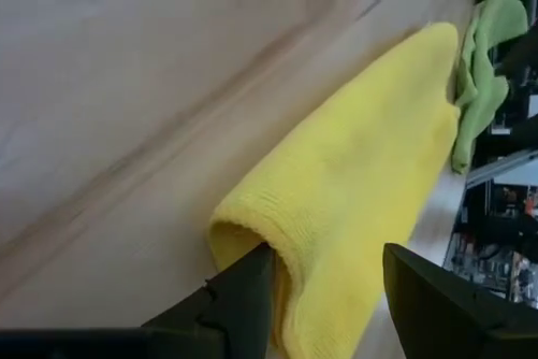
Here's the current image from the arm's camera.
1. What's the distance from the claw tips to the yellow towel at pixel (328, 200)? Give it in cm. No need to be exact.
3 cm
